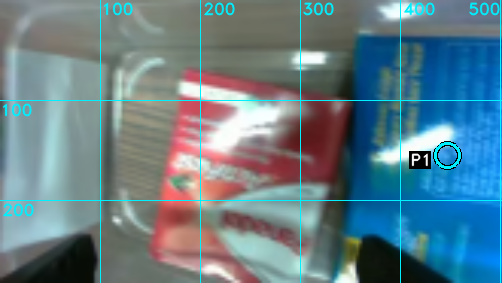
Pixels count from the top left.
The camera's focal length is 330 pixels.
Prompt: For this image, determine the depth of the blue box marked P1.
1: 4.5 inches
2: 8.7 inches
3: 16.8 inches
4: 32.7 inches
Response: 1

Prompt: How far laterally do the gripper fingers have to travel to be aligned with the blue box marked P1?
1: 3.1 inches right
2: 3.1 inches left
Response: 1

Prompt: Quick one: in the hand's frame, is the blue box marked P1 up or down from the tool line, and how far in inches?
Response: 0.7 inches up

